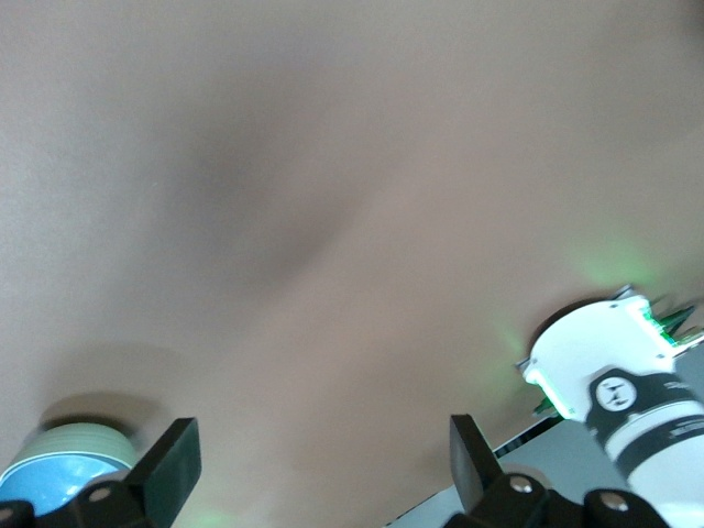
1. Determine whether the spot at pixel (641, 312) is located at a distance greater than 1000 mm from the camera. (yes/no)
no
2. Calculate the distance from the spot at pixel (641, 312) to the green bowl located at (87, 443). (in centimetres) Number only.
69.3
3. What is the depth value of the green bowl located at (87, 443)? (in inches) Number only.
18.1
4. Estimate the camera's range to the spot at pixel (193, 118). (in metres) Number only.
0.312
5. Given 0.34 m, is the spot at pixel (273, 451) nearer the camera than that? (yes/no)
no
